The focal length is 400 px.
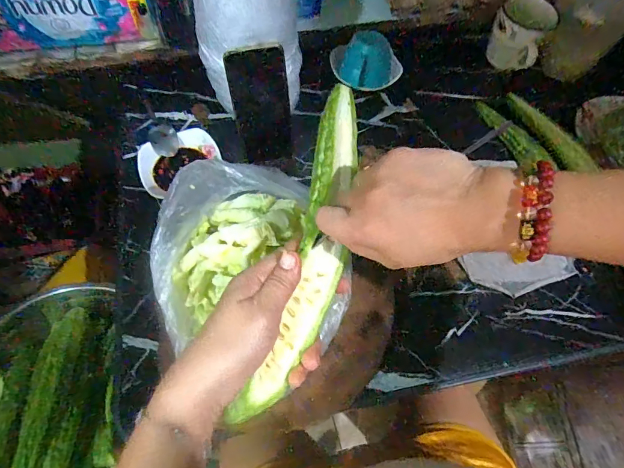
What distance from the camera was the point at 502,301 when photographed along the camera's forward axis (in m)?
0.497

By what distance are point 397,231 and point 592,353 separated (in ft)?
1.235

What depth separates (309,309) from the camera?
0.306 meters

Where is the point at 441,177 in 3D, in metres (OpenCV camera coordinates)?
(0.087, -0.038, 0.267)

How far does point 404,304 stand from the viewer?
1.584 feet

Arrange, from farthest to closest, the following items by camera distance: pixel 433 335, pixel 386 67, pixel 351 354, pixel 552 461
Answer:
1. pixel 552 461
2. pixel 386 67
3. pixel 433 335
4. pixel 351 354

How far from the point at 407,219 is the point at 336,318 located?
17.4 centimetres

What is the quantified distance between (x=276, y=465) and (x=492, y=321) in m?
0.327

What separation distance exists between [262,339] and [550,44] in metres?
0.684

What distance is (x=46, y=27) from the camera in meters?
0.550

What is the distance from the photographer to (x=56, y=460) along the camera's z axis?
42.5cm

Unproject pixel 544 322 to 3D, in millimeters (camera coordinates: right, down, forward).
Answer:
(285, 108, 488)

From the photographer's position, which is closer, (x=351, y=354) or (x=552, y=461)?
(x=351, y=354)

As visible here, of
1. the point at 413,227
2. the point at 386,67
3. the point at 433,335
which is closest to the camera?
the point at 413,227

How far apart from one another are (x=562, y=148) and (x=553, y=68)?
0.170m

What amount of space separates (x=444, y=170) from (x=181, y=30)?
0.496 meters

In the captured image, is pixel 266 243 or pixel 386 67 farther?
pixel 386 67

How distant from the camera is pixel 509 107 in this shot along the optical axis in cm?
62.5

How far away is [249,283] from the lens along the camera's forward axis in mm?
292

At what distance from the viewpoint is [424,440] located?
0.524m

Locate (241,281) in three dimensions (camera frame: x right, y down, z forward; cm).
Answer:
(-5.2, 3.5, 29.6)

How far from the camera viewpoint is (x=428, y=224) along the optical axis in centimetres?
26.5

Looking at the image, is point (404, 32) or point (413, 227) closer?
point (413, 227)
